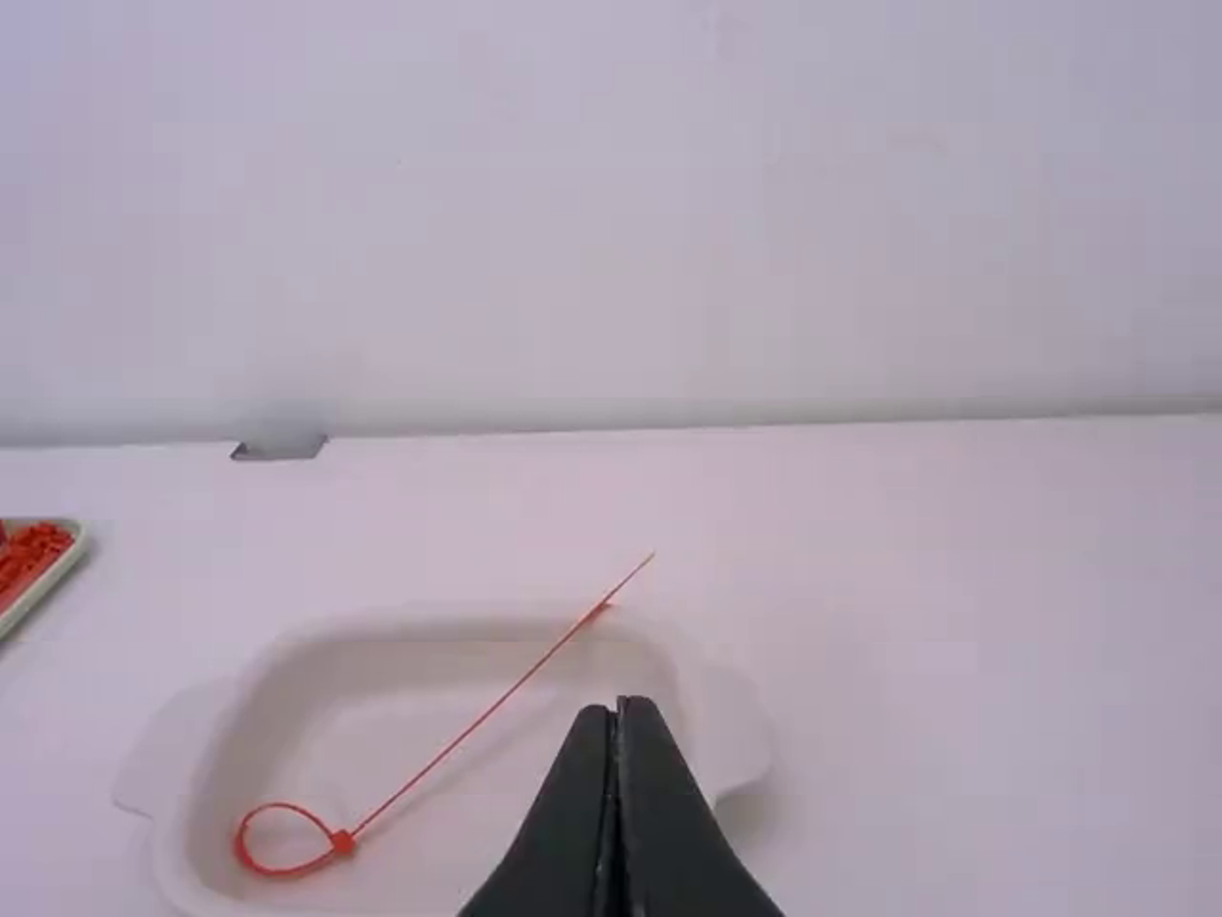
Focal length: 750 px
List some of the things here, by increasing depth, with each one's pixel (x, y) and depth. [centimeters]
- red zip tie: [342, 841]; 28.3 cm
- white container: [331, 721]; 33.5 cm
- white tray: [37, 591]; 40.7 cm

